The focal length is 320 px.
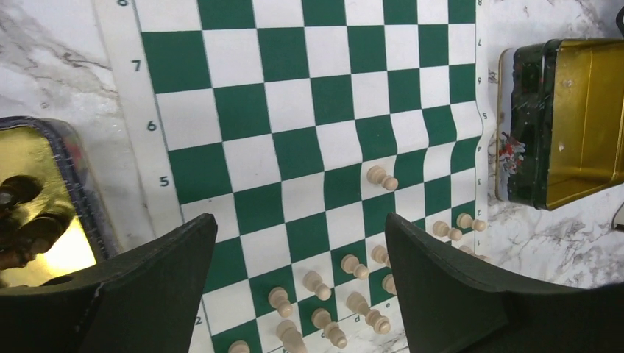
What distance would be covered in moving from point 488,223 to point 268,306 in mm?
272

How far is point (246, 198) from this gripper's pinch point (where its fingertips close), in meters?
0.10

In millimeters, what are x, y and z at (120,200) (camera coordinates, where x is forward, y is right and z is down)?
(205, -126, 13)

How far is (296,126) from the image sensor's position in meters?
0.25

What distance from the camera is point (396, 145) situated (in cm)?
28.6

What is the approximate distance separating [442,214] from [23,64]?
0.35m

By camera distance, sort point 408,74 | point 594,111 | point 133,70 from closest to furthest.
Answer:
point 133,70, point 408,74, point 594,111

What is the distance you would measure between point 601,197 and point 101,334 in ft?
2.10

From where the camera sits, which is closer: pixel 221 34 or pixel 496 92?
pixel 221 34

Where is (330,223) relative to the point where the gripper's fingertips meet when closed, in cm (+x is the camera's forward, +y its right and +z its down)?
(12.7, 2.0, 1.8)

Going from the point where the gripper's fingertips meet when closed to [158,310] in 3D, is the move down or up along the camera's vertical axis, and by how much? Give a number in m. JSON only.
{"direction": "down", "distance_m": 0.019}

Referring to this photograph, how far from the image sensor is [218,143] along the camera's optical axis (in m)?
0.22

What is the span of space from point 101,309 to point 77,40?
0.18 m

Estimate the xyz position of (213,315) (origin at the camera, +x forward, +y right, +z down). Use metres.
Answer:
(0.245, -0.079, 0.104)

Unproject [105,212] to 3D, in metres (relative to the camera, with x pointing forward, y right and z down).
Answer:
(0.201, -0.133, 0.020)

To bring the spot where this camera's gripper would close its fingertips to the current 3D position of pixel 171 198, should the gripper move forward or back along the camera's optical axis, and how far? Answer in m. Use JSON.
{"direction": "forward", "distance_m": 0.066}

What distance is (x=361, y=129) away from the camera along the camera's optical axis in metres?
0.27

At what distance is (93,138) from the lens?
19.3 cm

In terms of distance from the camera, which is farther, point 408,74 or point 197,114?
point 408,74

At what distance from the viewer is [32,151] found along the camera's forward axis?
17.8 centimetres

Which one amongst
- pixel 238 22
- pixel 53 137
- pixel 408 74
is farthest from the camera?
pixel 408 74

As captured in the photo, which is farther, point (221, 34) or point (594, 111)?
point (594, 111)

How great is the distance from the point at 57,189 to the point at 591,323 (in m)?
0.24

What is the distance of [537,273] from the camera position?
44.2cm

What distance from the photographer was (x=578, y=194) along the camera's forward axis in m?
0.36

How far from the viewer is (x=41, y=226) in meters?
0.17

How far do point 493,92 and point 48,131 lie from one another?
14.80 inches
